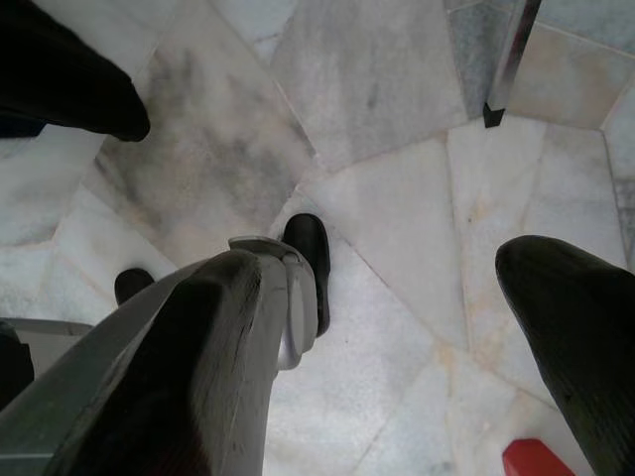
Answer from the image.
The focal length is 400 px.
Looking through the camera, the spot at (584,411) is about 7.2cm away.
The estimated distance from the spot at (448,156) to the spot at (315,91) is 22.6cm.
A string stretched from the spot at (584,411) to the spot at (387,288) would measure 56.0cm.
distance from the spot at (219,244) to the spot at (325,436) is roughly 35.5cm
